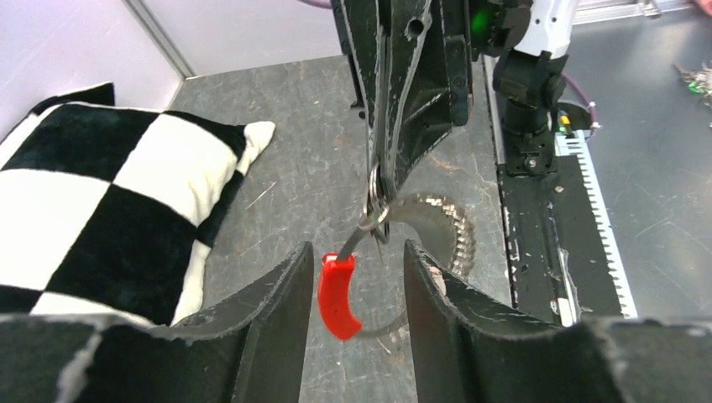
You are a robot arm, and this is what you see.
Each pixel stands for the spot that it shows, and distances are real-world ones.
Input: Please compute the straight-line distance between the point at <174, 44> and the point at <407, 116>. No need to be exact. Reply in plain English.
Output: The estimated distance from the point at <407, 116> to the point at <174, 44> is 908mm.
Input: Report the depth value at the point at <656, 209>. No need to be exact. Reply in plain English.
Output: Looking through the camera, the point at <656, 209> is about 464mm away.
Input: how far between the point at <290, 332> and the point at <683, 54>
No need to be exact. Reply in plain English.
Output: The segment joining the point at <290, 332> and the point at <683, 54> has a length of 789mm.
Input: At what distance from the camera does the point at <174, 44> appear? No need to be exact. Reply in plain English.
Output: Seen from the camera, the point at <174, 44> lies at a depth of 875mm.
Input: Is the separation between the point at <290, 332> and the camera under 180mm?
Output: yep
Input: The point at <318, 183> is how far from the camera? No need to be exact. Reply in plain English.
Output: The distance from the camera to the point at <318, 183> is 618mm.
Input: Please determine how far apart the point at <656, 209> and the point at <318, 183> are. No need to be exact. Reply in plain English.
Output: The vector from the point at <656, 209> to the point at <318, 183> has a length of 481mm.
